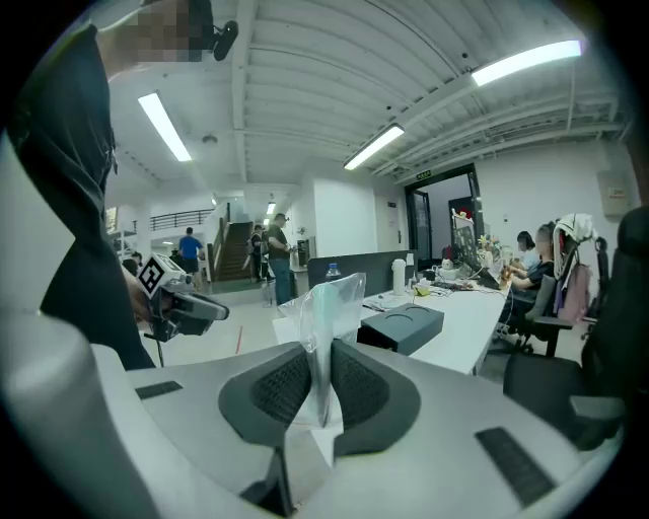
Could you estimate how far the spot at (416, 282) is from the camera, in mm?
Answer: 925 millimetres
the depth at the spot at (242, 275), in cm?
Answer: 369.0 centimetres
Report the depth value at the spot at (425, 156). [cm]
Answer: 246.1 centimetres
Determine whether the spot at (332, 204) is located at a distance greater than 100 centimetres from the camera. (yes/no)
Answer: yes
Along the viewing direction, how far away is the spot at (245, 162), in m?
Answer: 2.356 metres
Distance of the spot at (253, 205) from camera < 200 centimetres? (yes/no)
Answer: no
